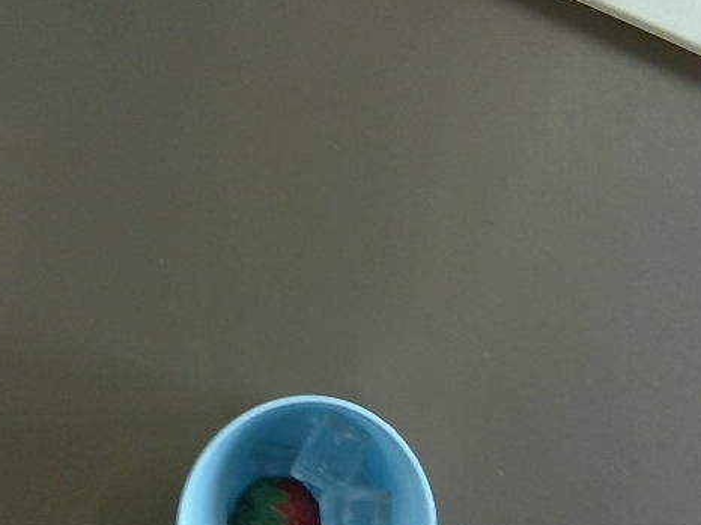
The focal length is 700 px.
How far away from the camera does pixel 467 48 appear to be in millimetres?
298

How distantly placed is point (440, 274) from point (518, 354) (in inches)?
1.76

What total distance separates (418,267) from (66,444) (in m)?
0.152

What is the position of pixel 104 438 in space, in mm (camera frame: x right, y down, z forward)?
(-94, 67, 271)

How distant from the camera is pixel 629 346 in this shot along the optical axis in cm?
28.3

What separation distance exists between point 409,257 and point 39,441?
159 mm

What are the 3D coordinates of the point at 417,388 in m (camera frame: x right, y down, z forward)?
(0.027, 0.050, 0.277)

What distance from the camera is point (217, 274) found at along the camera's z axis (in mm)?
281

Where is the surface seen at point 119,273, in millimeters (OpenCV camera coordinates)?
(-92, 4, 280)

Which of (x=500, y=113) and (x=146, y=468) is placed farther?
(x=500, y=113)

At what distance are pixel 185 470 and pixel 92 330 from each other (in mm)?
65

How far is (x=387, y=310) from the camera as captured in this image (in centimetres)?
28.1

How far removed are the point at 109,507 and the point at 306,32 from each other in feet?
0.678

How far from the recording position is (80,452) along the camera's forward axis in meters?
0.270

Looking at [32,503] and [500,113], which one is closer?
[32,503]

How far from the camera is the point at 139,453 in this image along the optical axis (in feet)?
0.886

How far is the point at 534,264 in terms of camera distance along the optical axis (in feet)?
0.939

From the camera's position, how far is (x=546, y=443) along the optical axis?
10.87 inches

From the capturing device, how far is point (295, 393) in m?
0.275

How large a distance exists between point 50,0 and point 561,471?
28.7 centimetres
